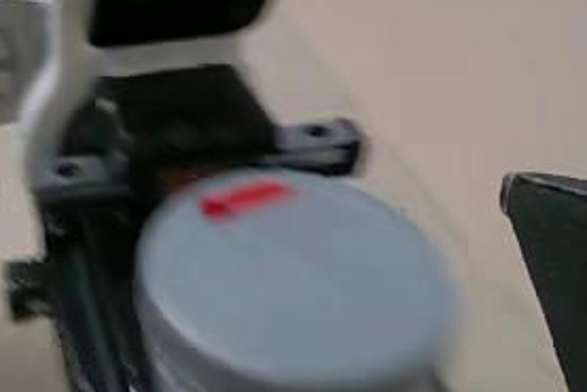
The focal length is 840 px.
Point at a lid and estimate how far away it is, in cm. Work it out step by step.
Pixel: (293, 299)
Edge pixels: (138, 288), (454, 304)
Apparent size = √((454 − 138)² + (304 − 288)²) = 316 px
Physical size ≈ 4.3 cm
Distance from the camera = focal length × physical size / apparent size = 840 × 4.3 / 316 = 11.4 cm
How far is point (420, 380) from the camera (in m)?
0.110
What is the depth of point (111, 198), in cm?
17.2
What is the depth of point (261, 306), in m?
0.114
